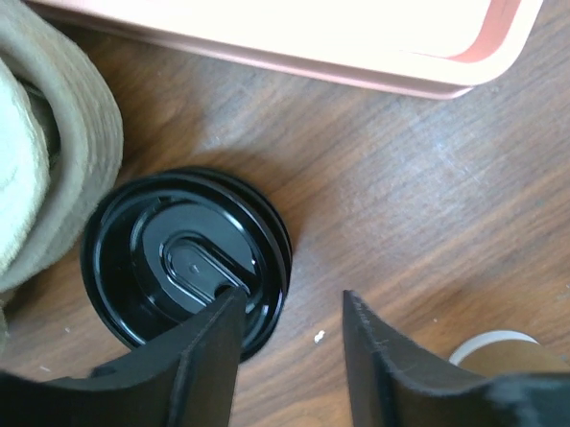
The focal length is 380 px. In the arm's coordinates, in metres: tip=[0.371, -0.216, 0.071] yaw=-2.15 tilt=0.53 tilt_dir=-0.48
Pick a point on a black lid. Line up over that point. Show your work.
Black lid: at (176, 237)
Going straight down, the gripper lands at: (302, 247)
Gap right in the image ≈ -0.055 m
Gap up in the image ≈ 0.014 m
Image right, in the arm's axes = (cos(yaw), sin(yaw)) = (cos(-2.15), sin(-2.15)) = (-0.547, -0.837)
Image up, in the arm's axes = (-sin(yaw), cos(yaw)) = (0.837, -0.547)
Move = gap right × image right + gap up × image up = -0.055 × (-0.547, -0.837) + 0.014 × (0.837, -0.547) = (0.042, 0.038) m
Target = tip + move = (0.371, -0.216) + (0.042, 0.038) = (0.413, -0.178) m
Length of the move = √(0.042² + 0.038²) = 0.057 m
Lined up before moving (within 0.02 m)? 0.057 ≥ 0.02, so no
